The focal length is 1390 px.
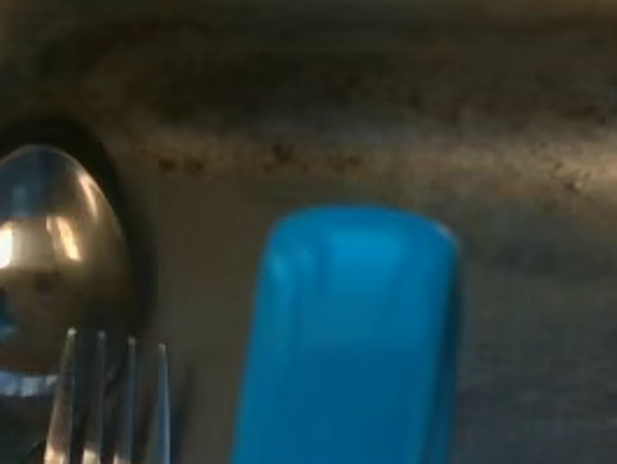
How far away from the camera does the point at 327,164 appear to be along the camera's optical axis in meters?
0.313

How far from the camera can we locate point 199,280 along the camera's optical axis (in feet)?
1.026

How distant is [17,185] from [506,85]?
0.369ft

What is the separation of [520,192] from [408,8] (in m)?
0.055

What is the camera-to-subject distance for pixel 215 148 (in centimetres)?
32.0

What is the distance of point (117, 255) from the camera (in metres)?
0.318

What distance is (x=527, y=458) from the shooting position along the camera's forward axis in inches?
11.15

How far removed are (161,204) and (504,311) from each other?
0.271 ft

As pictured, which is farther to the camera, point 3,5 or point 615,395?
point 3,5

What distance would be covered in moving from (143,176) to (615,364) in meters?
0.115

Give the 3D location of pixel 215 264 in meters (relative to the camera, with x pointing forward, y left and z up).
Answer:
(0.313, 0.021, -0.007)

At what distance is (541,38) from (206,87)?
7.7cm

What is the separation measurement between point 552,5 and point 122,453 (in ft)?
0.451

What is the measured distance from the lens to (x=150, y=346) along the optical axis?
315 millimetres

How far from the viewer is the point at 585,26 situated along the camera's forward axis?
0.307 metres

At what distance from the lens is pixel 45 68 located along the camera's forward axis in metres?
0.334

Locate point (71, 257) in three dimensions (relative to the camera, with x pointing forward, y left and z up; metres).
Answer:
(0.314, 0.053, -0.006)

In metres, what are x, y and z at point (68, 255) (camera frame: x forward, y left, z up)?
(0.314, 0.054, -0.005)

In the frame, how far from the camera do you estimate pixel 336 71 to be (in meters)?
0.318
